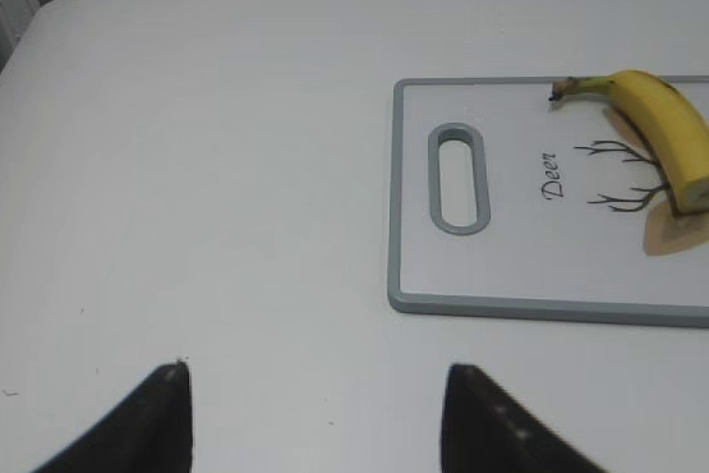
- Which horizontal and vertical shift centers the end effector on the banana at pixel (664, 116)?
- right by 24.4 cm and up by 0.2 cm
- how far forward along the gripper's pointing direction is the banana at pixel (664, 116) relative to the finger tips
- 33.8 cm
